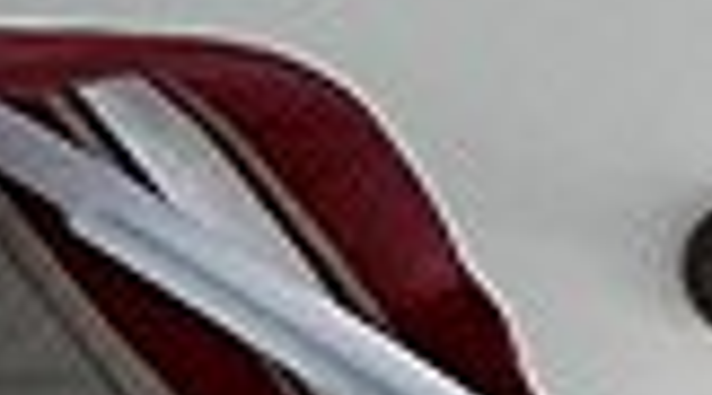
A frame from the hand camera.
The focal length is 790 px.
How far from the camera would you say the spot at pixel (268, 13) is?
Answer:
25.5 cm.
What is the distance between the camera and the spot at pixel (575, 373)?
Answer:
23.6 cm.
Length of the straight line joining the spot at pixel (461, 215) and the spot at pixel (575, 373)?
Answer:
5.8 cm.
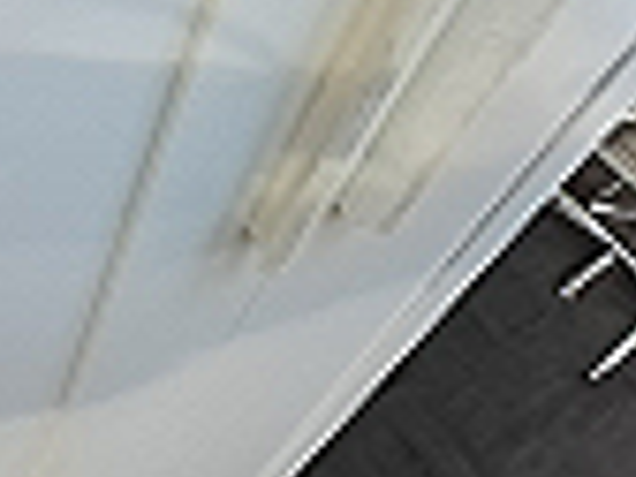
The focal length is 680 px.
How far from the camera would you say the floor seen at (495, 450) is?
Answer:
147.1 cm.
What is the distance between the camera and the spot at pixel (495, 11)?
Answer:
28.6 cm.
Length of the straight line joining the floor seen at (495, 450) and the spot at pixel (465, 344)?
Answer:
27.8 cm.
